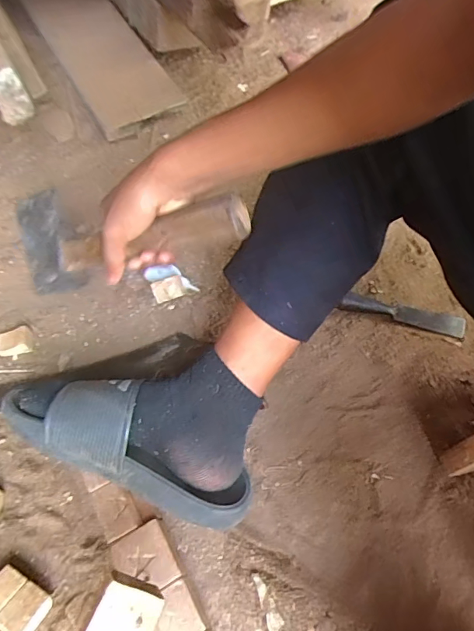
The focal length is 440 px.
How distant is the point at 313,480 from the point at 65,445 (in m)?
0.258

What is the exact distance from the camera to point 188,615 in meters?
0.391

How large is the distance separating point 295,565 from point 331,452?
11.9cm

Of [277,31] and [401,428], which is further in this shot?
[277,31]

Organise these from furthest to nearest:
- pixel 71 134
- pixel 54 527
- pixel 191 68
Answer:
1. pixel 191 68
2. pixel 71 134
3. pixel 54 527

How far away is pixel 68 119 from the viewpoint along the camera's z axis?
0.726 meters

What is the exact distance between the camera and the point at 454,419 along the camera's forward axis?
511mm

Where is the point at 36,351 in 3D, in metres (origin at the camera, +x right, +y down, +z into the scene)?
(-0.263, 0.047, 0.583)

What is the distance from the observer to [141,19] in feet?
2.516

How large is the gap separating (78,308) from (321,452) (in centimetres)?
37.3

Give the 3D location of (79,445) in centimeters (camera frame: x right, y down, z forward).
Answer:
(-14.9, 12.3, 41.8)

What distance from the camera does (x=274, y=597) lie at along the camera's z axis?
16.29 inches

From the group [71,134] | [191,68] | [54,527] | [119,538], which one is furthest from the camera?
[191,68]

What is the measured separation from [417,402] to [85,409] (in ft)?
1.225

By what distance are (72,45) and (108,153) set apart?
205mm

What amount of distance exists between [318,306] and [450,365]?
0.241 m

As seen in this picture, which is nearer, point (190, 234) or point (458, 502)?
point (190, 234)

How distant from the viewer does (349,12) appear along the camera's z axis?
1.057 m

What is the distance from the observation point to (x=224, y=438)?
429 millimetres

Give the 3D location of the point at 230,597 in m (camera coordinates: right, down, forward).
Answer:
(-0.006, 0.274, 0.428)

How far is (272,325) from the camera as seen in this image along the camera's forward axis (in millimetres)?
418

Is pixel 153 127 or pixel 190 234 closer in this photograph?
pixel 190 234

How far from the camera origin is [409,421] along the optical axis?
0.511 meters
